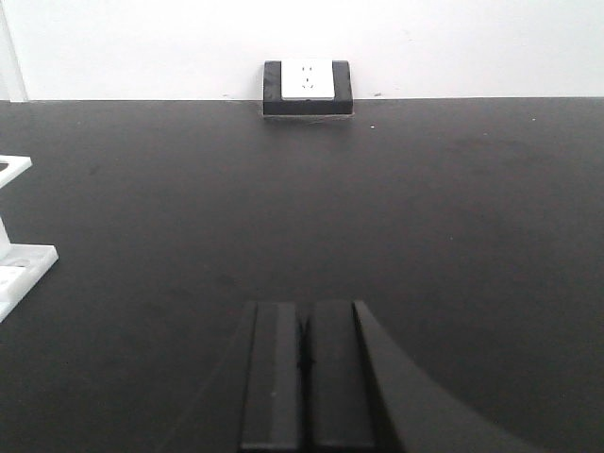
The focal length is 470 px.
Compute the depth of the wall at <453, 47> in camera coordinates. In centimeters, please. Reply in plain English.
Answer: From where the picture was taken, the wall at <453, 47> is about 82.1 cm away.
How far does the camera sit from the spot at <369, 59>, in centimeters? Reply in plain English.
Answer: The z-distance from the camera to the spot at <369, 59> is 82.7 cm.
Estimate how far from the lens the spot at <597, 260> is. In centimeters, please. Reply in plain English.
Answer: From where the picture was taken, the spot at <597, 260> is about 40.1 cm away.
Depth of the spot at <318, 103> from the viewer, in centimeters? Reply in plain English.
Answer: The camera depth at the spot at <318, 103> is 74.7 cm.
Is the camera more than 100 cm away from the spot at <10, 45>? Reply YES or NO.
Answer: NO
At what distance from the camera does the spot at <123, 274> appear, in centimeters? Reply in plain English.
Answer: The estimated depth of the spot at <123, 274> from the camera is 38.2 cm.
